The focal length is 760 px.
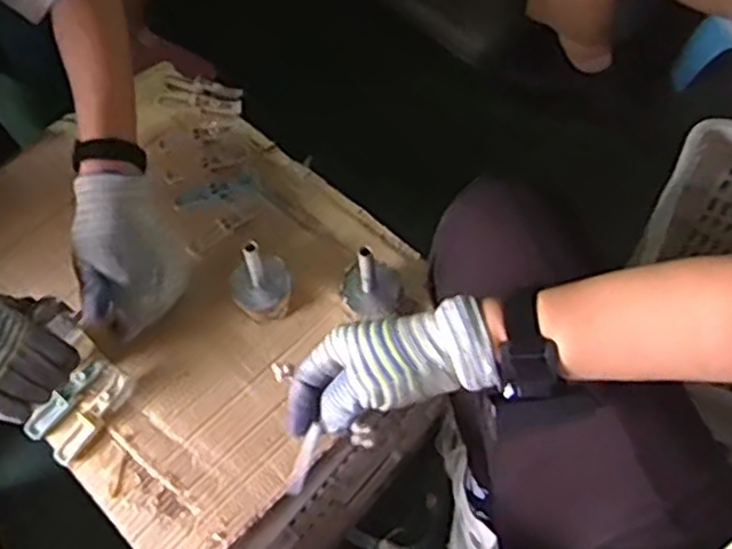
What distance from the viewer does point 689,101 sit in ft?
4.493

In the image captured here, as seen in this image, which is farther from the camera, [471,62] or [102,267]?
[471,62]

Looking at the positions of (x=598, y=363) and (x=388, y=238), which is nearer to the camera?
(x=598, y=363)

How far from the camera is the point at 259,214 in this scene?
0.852 metres

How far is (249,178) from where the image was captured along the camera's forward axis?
886 millimetres

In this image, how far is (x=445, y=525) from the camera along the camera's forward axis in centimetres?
98.0

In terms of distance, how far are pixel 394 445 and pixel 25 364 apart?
471 mm

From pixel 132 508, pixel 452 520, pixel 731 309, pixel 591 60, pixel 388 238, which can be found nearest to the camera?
pixel 731 309

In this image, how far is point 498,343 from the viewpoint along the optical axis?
0.500m

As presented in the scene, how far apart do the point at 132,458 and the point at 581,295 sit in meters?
0.458

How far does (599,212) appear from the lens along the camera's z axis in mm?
1376

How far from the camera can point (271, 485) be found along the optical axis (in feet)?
2.300

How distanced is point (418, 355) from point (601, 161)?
0.959 m

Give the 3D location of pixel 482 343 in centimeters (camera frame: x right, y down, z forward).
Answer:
(7.6, 4.5, 49.7)

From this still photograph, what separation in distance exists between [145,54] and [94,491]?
85.4 cm

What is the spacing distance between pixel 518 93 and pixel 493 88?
46 mm

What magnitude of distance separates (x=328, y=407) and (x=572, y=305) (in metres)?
0.175

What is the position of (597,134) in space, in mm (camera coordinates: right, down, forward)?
(410, -248, 1352)

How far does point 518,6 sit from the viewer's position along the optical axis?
4.258 ft

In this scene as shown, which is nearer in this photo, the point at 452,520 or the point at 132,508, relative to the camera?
the point at 132,508

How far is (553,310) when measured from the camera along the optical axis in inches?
19.40

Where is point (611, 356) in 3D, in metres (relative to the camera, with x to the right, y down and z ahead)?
(0.156, 0.052, 0.486)

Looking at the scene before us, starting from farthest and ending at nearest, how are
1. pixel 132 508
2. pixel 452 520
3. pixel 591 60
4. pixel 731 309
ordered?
pixel 591 60, pixel 452 520, pixel 132 508, pixel 731 309
